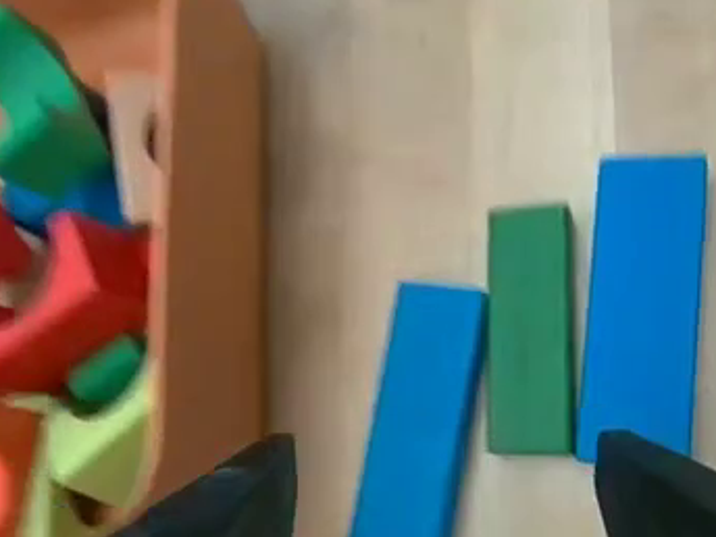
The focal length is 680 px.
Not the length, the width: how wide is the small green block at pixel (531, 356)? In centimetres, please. About 2.4 centimetres.
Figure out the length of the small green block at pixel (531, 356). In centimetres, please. Around 7.4 centimetres, longest side.
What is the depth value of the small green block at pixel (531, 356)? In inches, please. The small green block at pixel (531, 356) sits about 7.8 inches away.
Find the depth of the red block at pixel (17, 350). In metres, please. Somewhere near 0.209 metres.
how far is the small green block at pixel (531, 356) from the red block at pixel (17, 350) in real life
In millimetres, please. The distance is about 158 millimetres.
